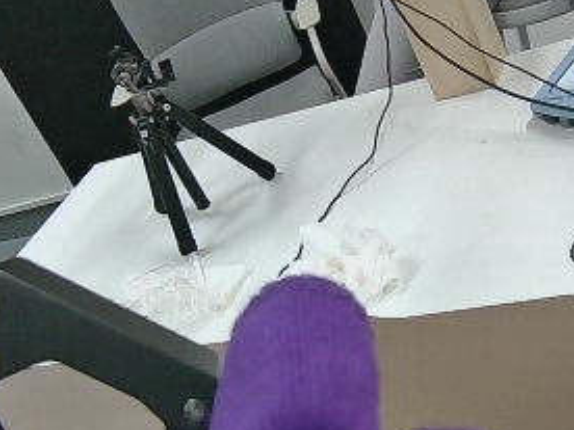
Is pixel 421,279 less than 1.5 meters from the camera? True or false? True
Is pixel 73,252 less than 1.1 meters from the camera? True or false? False
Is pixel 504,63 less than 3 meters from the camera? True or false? True
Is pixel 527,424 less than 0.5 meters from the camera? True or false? False
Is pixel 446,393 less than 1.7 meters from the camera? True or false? True
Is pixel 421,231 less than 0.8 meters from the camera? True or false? False
